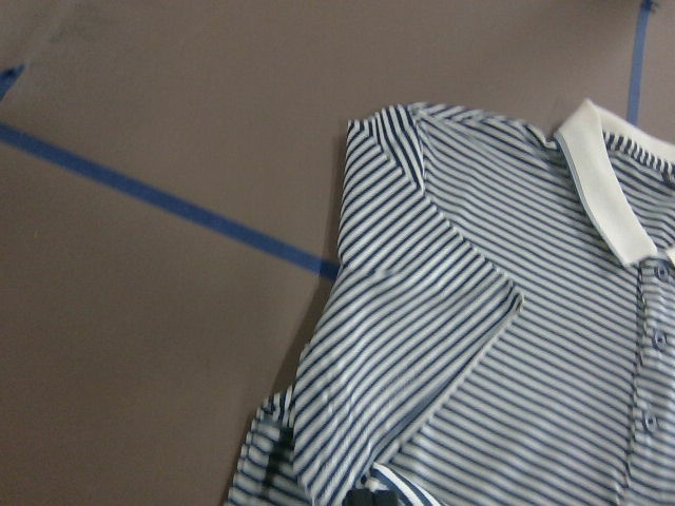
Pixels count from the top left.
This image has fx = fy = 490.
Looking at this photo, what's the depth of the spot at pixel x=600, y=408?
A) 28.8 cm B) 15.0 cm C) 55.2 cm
A
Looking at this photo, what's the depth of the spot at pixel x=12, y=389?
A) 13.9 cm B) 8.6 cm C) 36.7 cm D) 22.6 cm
D
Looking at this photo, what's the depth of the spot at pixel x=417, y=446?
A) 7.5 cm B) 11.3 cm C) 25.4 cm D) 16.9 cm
C
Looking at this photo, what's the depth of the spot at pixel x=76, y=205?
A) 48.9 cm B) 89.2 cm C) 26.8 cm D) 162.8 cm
C
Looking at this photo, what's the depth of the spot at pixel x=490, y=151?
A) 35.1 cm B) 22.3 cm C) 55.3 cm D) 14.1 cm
A
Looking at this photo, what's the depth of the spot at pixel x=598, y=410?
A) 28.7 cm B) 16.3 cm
A
